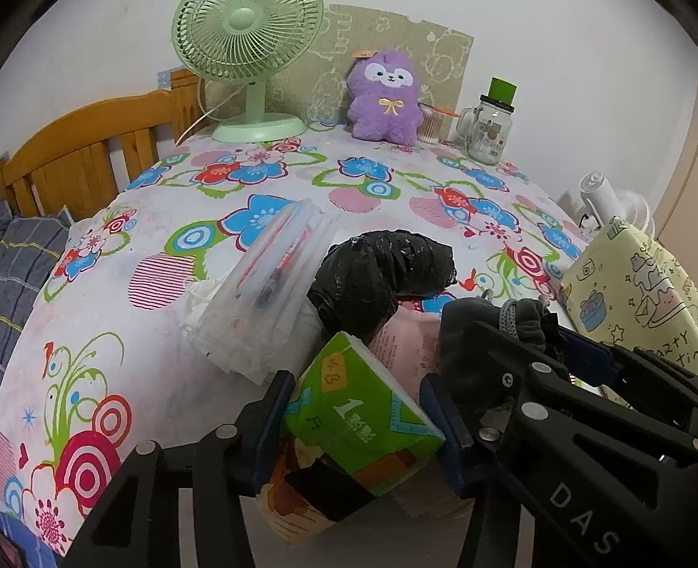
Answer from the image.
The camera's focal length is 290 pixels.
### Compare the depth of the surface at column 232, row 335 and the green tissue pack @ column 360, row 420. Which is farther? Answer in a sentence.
The surface at column 232, row 335 sits farther back.

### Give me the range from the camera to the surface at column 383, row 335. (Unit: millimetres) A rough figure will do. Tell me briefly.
Roughly 155 millimetres.

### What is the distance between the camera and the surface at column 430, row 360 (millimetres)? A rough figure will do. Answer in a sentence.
I'd estimate 146 millimetres.

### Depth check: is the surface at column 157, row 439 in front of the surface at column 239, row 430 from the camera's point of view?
no

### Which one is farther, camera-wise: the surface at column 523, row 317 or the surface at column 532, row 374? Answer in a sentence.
The more distant is the surface at column 523, row 317.

